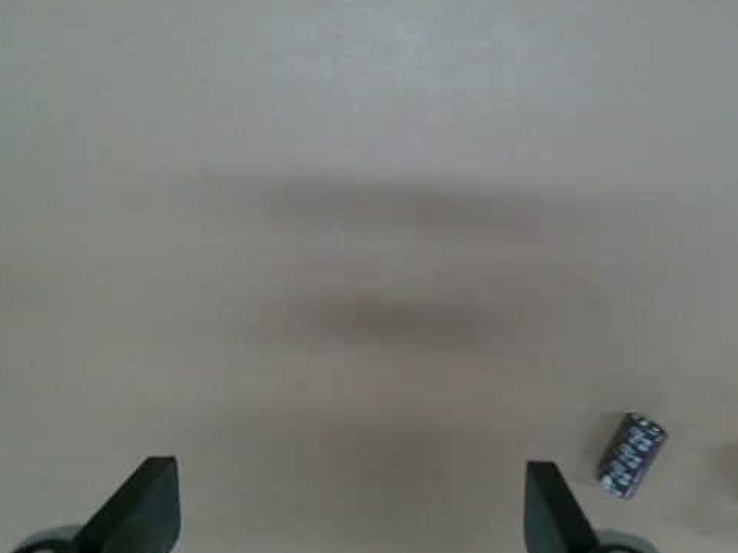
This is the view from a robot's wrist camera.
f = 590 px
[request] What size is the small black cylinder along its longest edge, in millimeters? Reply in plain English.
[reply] The true length of the small black cylinder, not its pixel size, is 67 millimeters.
